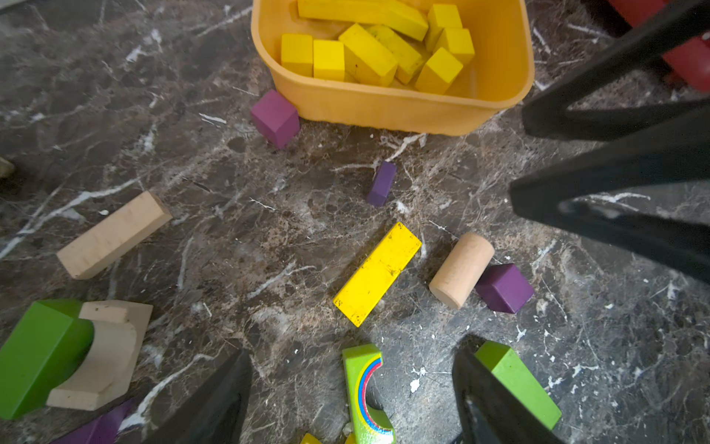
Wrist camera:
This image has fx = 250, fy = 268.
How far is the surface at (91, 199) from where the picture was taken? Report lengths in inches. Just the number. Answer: 8.4
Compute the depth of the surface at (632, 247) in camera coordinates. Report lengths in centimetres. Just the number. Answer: 7.8
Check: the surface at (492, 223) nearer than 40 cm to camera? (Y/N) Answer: Y
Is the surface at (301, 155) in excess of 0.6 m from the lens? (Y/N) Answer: N
